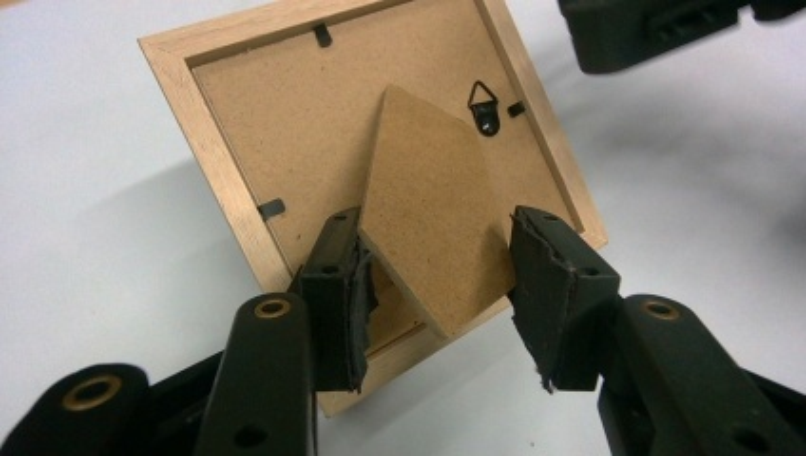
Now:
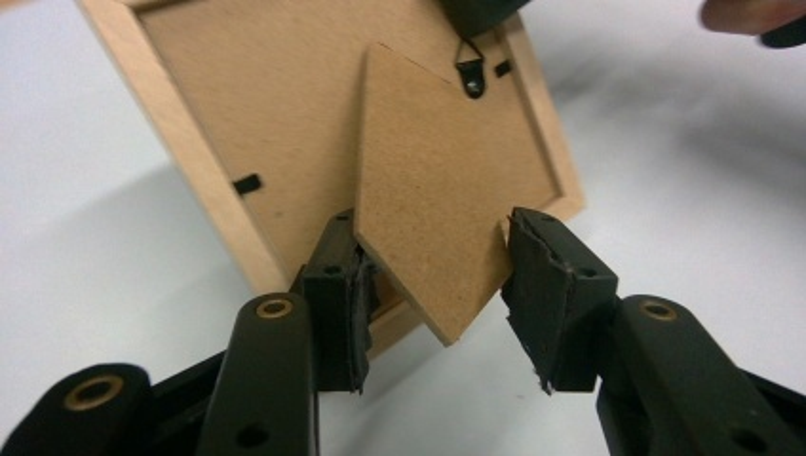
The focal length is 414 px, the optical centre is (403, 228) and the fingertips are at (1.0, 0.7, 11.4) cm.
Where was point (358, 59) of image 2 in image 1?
[376, 100]
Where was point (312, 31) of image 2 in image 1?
[337, 77]
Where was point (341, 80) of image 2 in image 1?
[360, 118]
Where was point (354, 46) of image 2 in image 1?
[374, 90]
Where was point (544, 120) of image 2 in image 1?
[559, 157]
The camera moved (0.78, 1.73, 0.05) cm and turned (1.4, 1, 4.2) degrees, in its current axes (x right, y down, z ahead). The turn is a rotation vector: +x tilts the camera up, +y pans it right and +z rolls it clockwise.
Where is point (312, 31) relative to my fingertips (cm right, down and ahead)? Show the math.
In image 1: (337, 77)
Lens distortion: small
Without the rotation = (337, 77) rotated by (-1.4, -1, -4.2) degrees = (320, 93)
Disparity in y = 93 - 31 = 62 px
Pixels from centre = 93 - 228 = -135 px
Depth = (focal length * move down - pixels from centre * move ahead) / disparity = (414 * 1.73 - (-135) * 0.05) / 62 = (716.22 - (-6.75)) / 62 = 722.97 / 62 = 11.7 cm
Right of the camera = (x - centre x) * depth / focal length = (312 - 403) * 11.7 / 414 = -2.6 cm
Down from the camera = (y - centre y) * depth / focal length = (31 - 228) * 11.7 / 414 = -5.6 cm
Offset = (right, down, depth) - fingertips = (-2.6, -5.6, 11.7) - (1.0, 0.7, 11.4) = (-3.6, -6.3, 0.3) cm
Would closing now pinch that exact spot? no
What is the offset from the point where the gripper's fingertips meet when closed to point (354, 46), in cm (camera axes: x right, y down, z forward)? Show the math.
In image 1: (374, 90)
Lens distortion: small
Without the rotation = (374, 90) rotated by (-1.4, -1, -4.2) degrees = (357, 104)
Disparity in y = 104 - 46 = 58 px
Pixels from centre = 104 - 228 = -124 px
Depth = (focal length * move down - pixels from centre * move ahead) / disparity = (414 * 1.73 - (-124) * 0.05) / 58 = (716.22 - (-6.2)) / 58 = 722.42 / 58 = 12.5 cm
Right of the camera = (x - centre x) * depth / focal length = (354 - 403) * 12.5 / 414 = -1.5 cm
Down from the camera = (y - centre y) * depth / focal length = (46 - 228) * 12.5 / 414 = -5.5 cm
Offset = (right, down, depth) - fingertips = (-1.5, -5.5, 12.5) - (1.0, 0.7, 11.4) = (-2.5, -6.2, 1.1) cm
Would closing now pinch that exact spot? no
